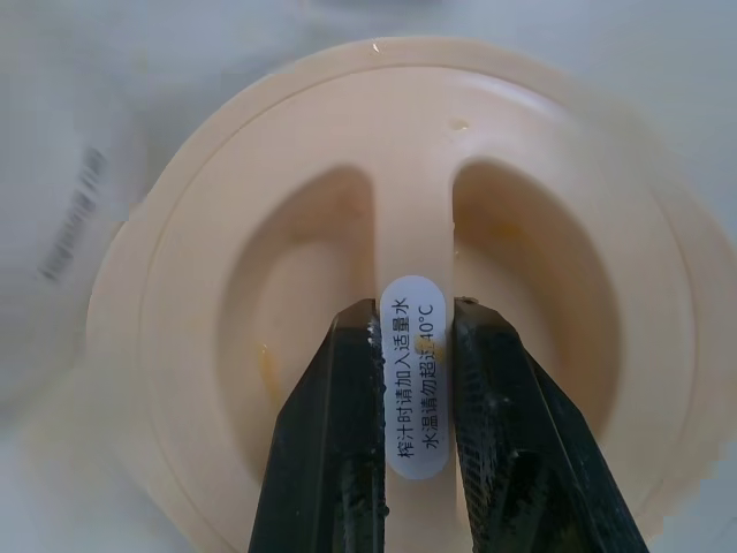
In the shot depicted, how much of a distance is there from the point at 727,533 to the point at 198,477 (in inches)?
4.82

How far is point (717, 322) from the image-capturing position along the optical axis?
0.306 ft

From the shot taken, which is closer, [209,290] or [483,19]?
[209,290]

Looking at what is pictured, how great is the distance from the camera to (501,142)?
98mm

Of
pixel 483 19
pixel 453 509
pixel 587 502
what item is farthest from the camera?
pixel 483 19

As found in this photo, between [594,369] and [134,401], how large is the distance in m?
0.099

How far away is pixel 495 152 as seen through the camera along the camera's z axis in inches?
3.81

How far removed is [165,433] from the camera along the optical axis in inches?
3.75

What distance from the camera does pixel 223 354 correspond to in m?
0.101

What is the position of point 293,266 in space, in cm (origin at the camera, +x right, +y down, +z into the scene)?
(-1.9, -0.3, 11.3)

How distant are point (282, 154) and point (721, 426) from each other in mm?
108

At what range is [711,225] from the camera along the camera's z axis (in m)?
0.097

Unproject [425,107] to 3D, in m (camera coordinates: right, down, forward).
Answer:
(0.012, -0.037, 0.099)

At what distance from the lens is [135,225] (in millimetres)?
100

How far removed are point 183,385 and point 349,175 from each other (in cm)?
5.7

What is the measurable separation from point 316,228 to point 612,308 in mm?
68

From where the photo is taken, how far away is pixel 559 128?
10.0 centimetres

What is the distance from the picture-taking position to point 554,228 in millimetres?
100

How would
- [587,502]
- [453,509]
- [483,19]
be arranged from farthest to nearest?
1. [483,19]
2. [453,509]
3. [587,502]

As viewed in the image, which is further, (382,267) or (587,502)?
(382,267)

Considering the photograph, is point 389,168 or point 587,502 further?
point 389,168

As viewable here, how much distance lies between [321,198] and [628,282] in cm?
6.8

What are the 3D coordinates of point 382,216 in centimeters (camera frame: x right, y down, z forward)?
(0.3, -1.2, 9.2)
